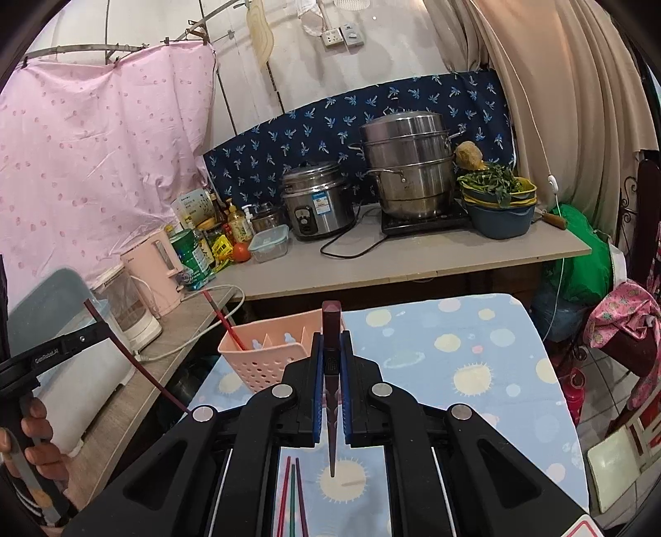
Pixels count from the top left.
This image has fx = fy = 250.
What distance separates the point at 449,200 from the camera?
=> approx. 0.727 m
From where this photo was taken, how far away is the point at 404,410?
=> approx. 0.065 m
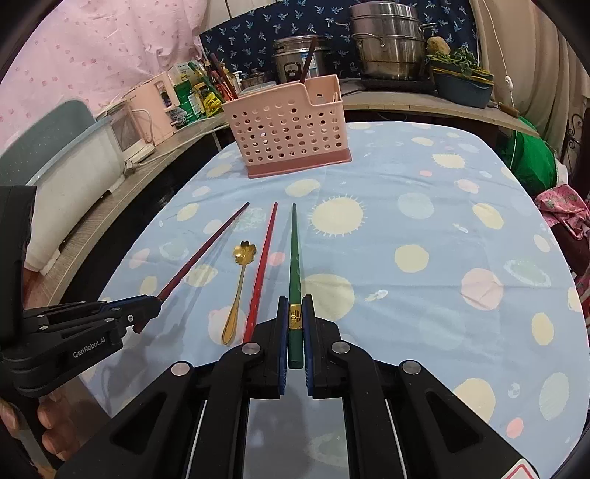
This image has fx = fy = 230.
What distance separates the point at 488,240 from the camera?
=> approx. 0.187 m
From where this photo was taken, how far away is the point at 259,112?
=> approx. 0.301 m
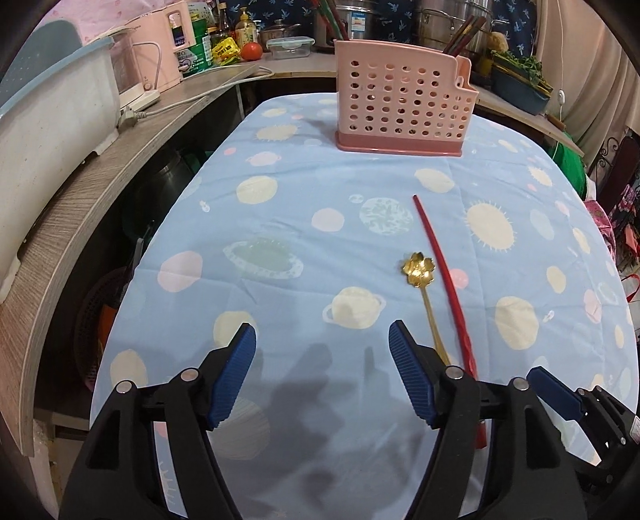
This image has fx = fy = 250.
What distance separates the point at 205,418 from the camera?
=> approx. 0.057 m
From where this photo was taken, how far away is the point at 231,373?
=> approx. 0.083 m
